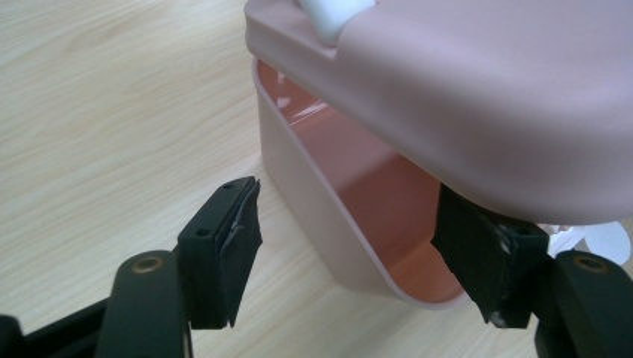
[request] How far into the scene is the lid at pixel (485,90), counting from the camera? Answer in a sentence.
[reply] The distance from the camera to the lid at pixel (485,90) is 6.3 cm.
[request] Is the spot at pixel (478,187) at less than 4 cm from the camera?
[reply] no
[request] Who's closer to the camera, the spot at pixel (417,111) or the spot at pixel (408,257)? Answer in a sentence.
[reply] Checking the spot at pixel (417,111) against the spot at pixel (408,257), the one with less depth is the spot at pixel (417,111).
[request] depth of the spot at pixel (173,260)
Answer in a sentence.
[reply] The spot at pixel (173,260) sits 6.8 cm from the camera.
